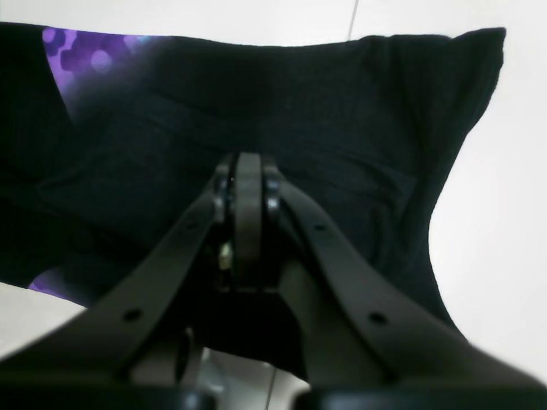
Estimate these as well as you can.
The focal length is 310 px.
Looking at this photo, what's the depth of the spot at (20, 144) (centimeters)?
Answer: 20 cm
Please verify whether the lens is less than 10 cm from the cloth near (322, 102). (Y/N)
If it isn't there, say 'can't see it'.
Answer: N
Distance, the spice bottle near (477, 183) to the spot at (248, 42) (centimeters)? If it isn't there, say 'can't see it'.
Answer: can't see it
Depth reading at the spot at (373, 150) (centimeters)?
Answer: 19 cm
